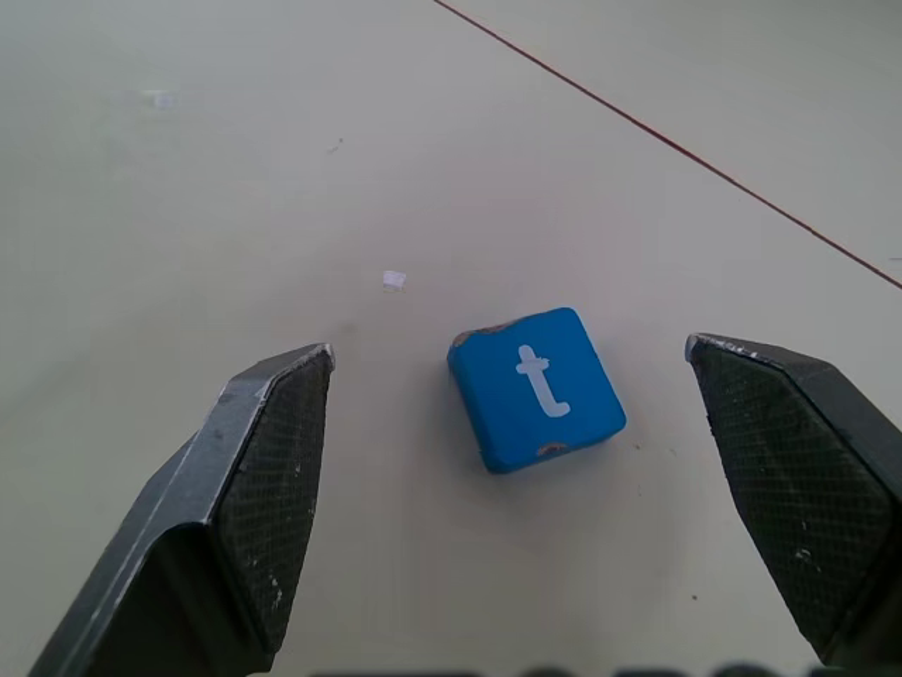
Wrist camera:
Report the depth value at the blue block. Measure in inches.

about 4.5 inches

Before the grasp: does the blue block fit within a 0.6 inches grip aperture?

no

